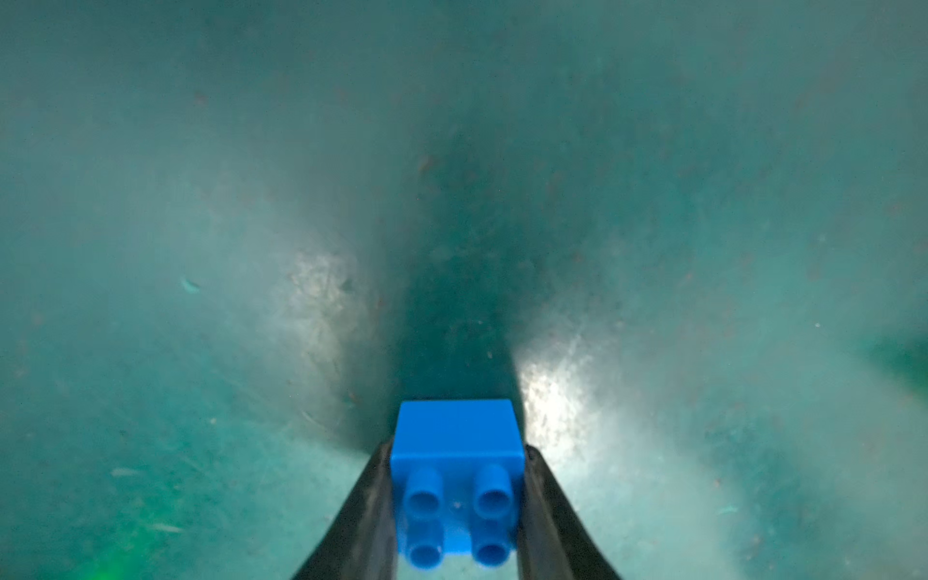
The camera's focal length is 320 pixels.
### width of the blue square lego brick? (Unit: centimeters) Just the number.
3.1

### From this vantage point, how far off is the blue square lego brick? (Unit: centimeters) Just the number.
7.6

